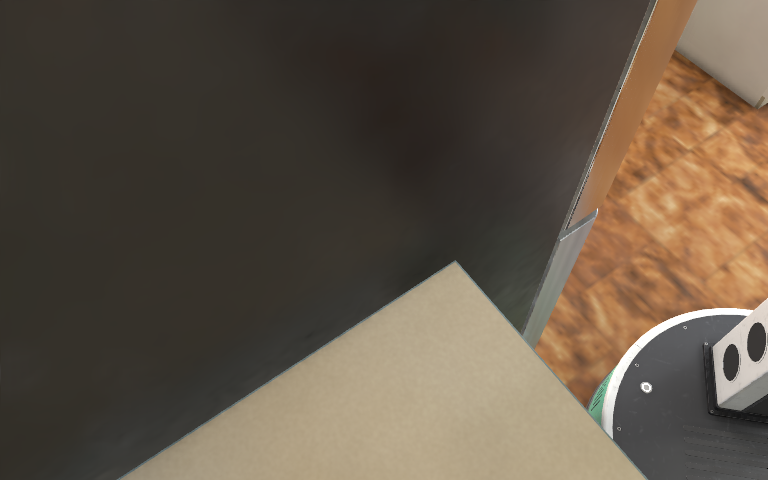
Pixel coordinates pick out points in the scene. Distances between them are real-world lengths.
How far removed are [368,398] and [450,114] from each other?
25.3 cm

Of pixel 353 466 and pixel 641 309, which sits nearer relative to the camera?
pixel 353 466

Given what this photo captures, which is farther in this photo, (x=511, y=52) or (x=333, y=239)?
(x=333, y=239)

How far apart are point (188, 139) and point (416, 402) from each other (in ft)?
1.041

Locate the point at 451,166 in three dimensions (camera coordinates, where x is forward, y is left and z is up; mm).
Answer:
(531, -57, 62)

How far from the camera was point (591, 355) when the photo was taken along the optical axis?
1.517 metres

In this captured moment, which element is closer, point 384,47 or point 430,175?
point 384,47

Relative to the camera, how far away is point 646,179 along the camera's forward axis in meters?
1.777

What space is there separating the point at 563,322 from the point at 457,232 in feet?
3.336

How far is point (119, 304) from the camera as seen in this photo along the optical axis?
1.317 ft

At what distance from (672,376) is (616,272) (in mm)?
459

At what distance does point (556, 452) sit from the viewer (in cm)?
52.4

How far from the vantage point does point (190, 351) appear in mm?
496

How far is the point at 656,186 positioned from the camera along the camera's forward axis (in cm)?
176.4

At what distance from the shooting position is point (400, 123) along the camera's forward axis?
1.449ft

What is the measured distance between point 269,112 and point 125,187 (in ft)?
0.287

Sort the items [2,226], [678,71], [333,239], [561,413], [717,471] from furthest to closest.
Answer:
[678,71] > [717,471] > [561,413] > [333,239] > [2,226]

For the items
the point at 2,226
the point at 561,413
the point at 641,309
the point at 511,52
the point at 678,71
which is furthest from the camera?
the point at 678,71

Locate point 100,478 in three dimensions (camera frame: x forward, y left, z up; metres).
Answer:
(0.562, 0.252, -0.212)

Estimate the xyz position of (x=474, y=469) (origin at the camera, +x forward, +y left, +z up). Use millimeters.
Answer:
(519, -74, -188)

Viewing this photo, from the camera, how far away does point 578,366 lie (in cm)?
150.4

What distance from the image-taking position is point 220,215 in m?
0.397

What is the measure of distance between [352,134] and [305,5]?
0.370 feet
